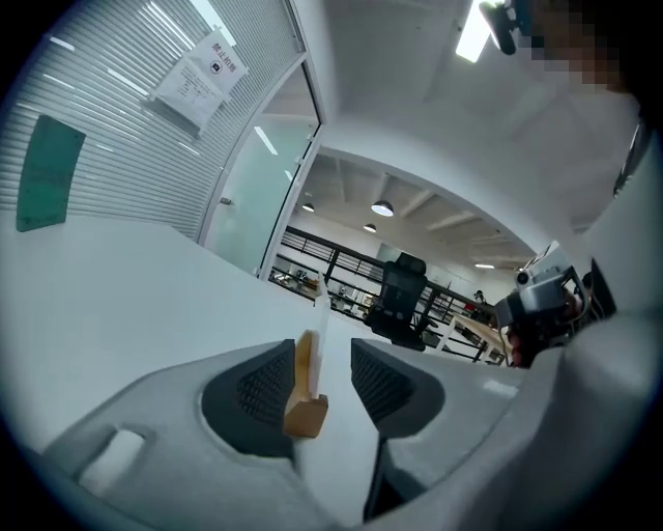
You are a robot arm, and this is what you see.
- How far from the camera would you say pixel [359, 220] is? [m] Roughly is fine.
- That's 5.27 m.
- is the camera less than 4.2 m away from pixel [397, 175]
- yes
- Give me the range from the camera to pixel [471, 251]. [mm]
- Roughly 5072 mm.
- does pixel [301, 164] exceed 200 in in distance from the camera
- no
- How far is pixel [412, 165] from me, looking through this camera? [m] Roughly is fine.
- 1.67 m.
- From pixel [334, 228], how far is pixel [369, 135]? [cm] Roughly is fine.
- Somewhere around 395 cm.
